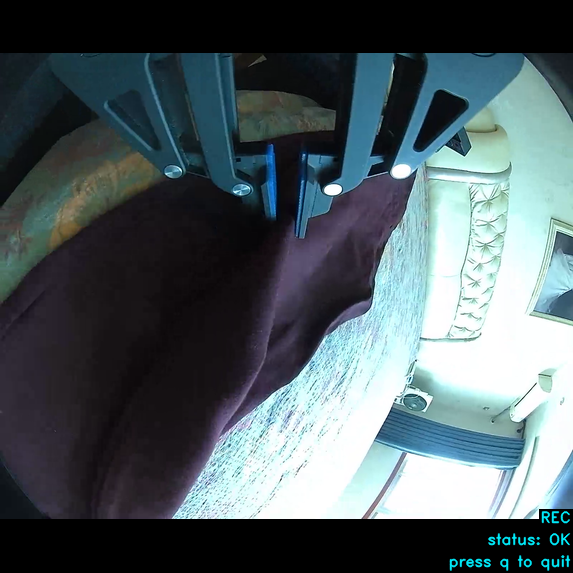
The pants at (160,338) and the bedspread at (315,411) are twenty-seven centimetres apart.
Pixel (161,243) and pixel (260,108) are sixteen centimetres apart.
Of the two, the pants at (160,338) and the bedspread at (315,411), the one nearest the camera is the pants.
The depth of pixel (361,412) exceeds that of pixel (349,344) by twenty-one centimetres.
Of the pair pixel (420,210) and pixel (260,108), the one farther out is pixel (420,210).
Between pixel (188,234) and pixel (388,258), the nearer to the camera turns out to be pixel (188,234).
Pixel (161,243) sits eleven centimetres from the camera.
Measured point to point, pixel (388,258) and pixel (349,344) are twenty-two centimetres apart.
